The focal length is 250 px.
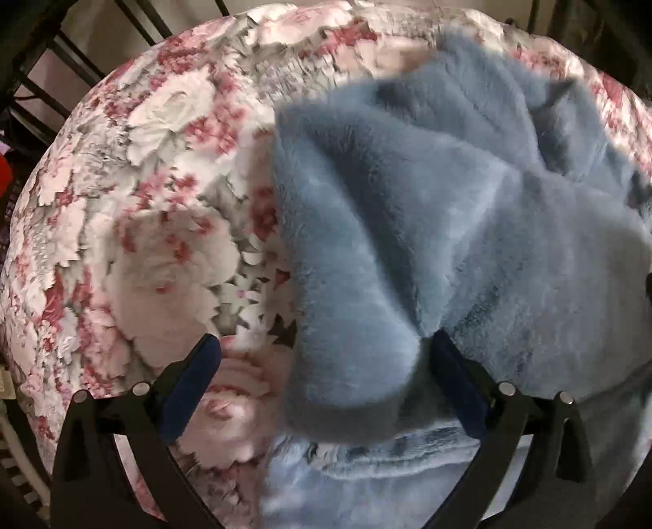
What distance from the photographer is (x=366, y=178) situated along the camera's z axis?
9.4cm

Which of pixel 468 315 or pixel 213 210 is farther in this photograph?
pixel 213 210

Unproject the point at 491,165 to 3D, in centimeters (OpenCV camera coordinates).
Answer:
(8.0, -4.8, 9.1)

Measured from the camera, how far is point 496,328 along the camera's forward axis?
8.7 centimetres

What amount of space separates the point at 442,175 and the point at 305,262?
0.220 feet

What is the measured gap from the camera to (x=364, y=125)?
92 millimetres

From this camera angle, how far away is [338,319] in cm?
9.1

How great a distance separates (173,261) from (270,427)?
0.113 metres

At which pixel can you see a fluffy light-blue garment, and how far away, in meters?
(428, 228), 0.090 meters

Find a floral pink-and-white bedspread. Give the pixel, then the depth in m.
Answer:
(155, 212), 0.142 m

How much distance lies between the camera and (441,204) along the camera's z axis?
89mm

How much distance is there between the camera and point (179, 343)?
0.428 feet

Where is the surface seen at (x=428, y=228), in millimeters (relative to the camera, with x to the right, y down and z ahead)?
(41, -15, 90)

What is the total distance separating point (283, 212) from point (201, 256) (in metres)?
0.066

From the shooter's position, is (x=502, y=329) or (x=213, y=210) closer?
(x=502, y=329)

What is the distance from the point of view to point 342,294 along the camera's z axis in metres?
0.092

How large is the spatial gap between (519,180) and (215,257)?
17.0cm

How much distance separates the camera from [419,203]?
0.090 m

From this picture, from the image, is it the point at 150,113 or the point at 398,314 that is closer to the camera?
the point at 398,314
